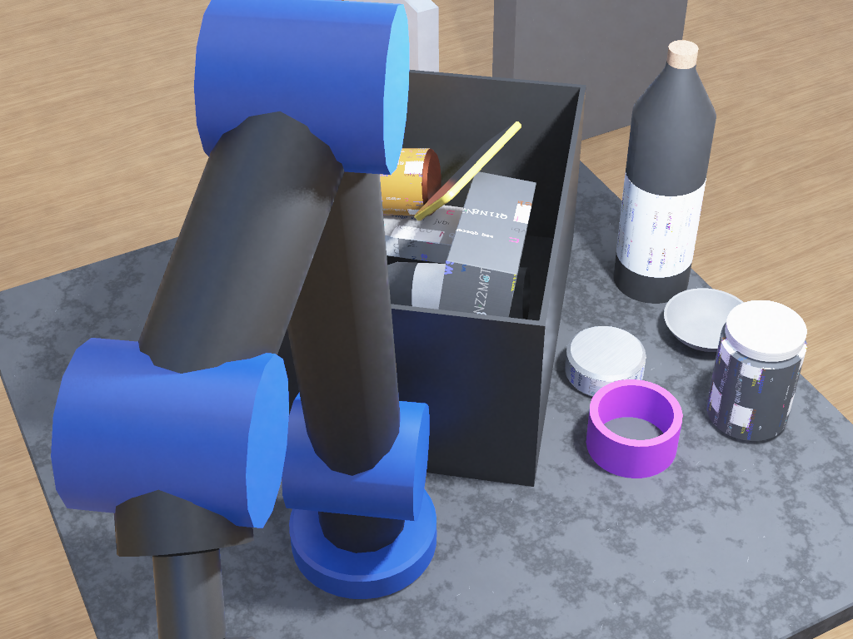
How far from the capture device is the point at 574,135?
52.88 inches

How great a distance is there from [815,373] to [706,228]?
45.4cm

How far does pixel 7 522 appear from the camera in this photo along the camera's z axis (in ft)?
6.999

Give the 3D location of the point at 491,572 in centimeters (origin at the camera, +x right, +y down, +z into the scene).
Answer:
(6.1, 23.9, 119.8)

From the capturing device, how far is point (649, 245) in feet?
4.656

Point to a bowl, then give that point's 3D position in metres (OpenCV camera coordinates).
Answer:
(699, 316), at (0.311, -0.003, 1.451)

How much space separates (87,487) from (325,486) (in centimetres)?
37.9

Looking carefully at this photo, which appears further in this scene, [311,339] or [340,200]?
[311,339]

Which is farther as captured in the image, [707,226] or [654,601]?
[707,226]

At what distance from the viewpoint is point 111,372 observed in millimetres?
743

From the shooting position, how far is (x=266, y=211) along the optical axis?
75.7 cm

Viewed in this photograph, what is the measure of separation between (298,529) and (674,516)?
1.201 feet

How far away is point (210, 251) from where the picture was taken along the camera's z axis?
754 mm

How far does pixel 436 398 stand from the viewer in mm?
1215

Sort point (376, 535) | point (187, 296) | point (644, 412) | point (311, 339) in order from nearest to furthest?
point (187, 296) < point (311, 339) < point (376, 535) < point (644, 412)

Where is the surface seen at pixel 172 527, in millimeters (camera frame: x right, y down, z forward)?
(-147, 120, 733)

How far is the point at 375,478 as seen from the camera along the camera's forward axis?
1091 mm

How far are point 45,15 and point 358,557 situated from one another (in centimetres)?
262.8
